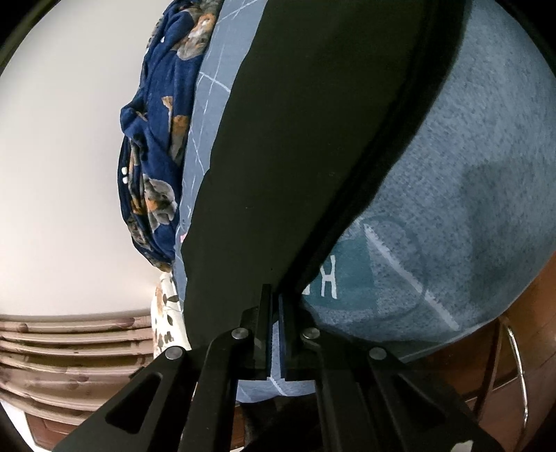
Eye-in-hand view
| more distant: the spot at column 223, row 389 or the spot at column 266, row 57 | the spot at column 266, row 57 |
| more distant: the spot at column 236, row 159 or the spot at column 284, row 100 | the spot at column 236, row 159 |
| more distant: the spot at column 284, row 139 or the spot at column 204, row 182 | the spot at column 204, row 182 |
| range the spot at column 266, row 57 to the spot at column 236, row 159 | 3 inches |
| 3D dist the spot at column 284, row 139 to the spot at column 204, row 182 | 6 inches |
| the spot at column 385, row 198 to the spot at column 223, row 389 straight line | 3 inches |
